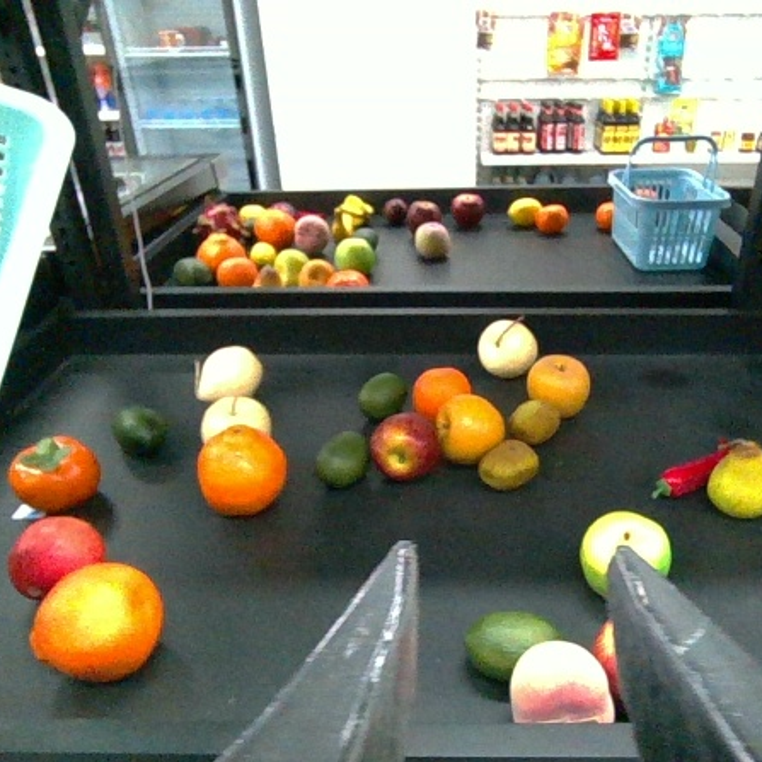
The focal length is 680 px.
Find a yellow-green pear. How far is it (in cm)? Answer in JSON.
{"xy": [742, 481], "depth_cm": 73.8}
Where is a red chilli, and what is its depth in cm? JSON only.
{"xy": [689, 471], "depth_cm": 79.3}
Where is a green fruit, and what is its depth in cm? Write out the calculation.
Pixel: (512, 641)
Edge pixels: (473, 667), (535, 614)
Span in pixels = √((535 - 473)² + (667 - 614)²) = 82 px
Actual span ≈ 6.9 cm
Depth = focal length × actual span / span in pixels = 680 × 6.9 / 82 = 57.2 cm
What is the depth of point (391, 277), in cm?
147.9
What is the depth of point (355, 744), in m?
0.065
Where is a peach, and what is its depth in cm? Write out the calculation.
Pixel: (558, 681)
Edge pixels: (510, 681), (607, 681)
Span in pixels = 607 - 510 = 97 px
Actual span ≈ 7.2 cm
Depth = focal length × actual span / span in pixels = 680 × 7.2 / 97 = 50.5 cm
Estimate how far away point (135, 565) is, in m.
0.694
